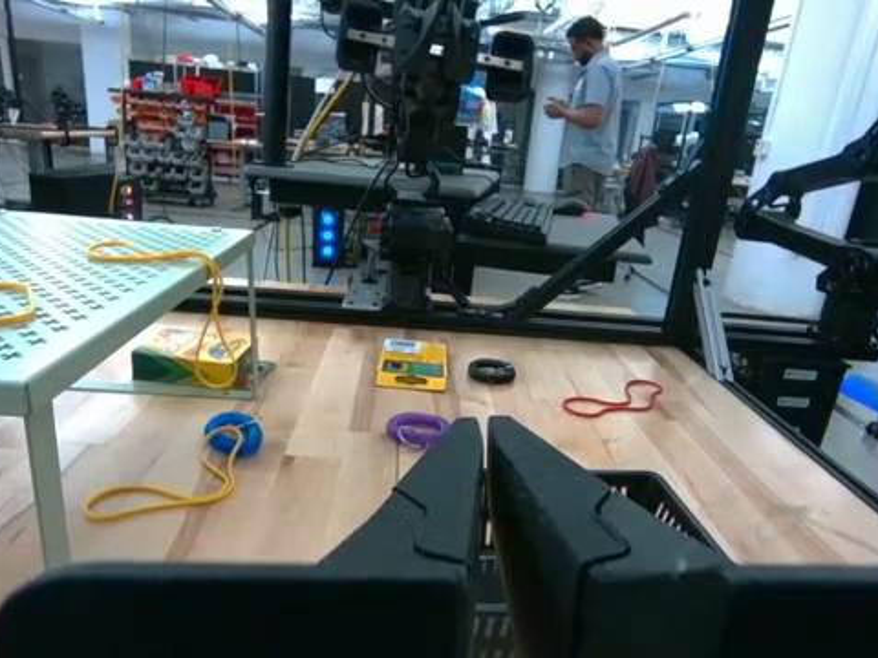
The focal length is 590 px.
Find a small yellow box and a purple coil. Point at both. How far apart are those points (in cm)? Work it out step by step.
Small yellow box: pixel (412, 364), depth ≈ 64.0 cm
Purple coil: pixel (416, 428), depth ≈ 50.9 cm
Difference across the image ≈ 4.9 cm
Depth difference = 64.0 − 50.9 = 13.1 cm
Distance = √(difference across the image² + depth difference²) = √(4.9² + 13.1²) = 14.0 cm
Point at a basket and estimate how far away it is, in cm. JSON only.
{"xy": [492, 622], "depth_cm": 26.6}
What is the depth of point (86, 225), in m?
0.45
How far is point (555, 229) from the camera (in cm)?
129.2
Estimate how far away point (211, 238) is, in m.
0.45
